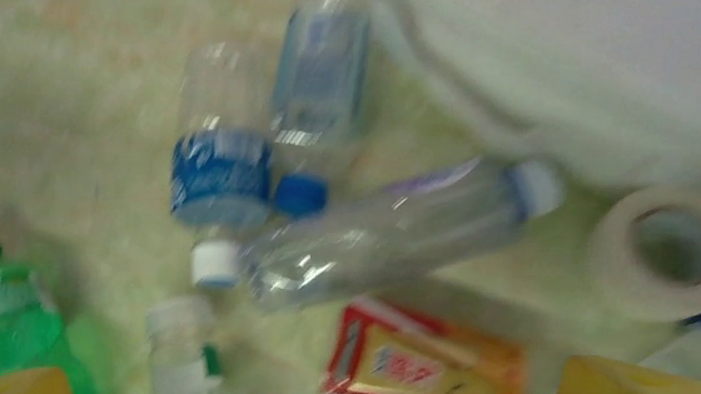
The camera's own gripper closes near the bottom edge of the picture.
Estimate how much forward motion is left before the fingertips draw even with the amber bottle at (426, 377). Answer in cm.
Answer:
10.1
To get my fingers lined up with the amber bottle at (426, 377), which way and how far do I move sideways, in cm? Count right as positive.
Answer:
+5.5
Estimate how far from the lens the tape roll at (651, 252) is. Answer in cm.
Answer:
27.7
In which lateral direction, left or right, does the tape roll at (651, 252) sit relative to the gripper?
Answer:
right
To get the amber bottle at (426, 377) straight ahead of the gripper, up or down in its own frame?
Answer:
down
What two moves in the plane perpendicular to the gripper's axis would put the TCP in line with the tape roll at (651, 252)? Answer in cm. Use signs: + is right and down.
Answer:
[+19.7, +7.3]
